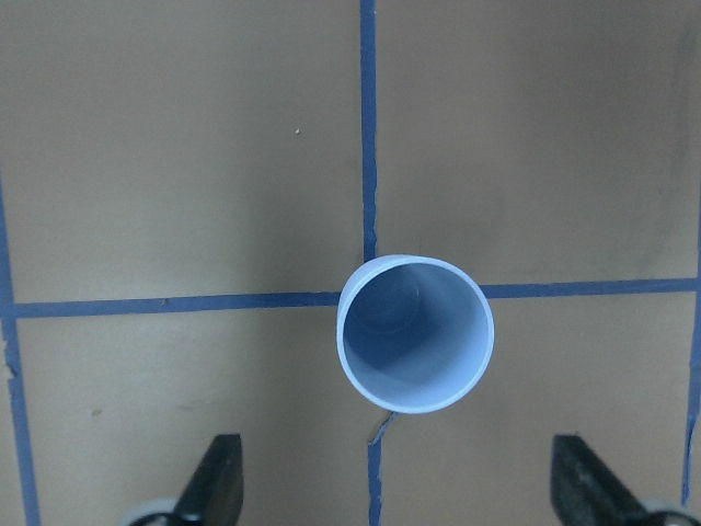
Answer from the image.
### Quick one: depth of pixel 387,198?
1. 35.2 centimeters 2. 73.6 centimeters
1.

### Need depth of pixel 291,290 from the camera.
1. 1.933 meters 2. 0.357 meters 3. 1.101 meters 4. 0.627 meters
2.

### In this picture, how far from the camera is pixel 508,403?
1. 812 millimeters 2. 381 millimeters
2.

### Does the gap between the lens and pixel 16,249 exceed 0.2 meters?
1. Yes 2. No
1.

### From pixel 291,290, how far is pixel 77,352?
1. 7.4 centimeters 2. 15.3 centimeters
2.

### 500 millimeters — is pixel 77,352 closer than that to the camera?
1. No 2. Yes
2.

